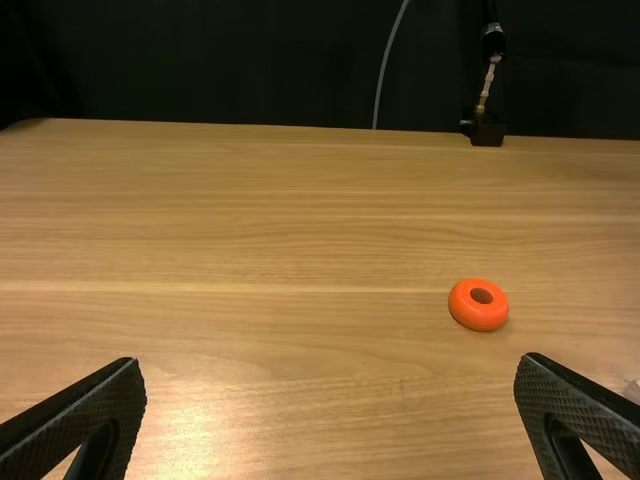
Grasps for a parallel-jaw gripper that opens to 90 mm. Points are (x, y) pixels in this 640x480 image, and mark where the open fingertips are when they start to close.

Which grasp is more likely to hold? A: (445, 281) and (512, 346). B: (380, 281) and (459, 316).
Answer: A

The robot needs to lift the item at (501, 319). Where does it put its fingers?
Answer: [[434, 293], [519, 330]]

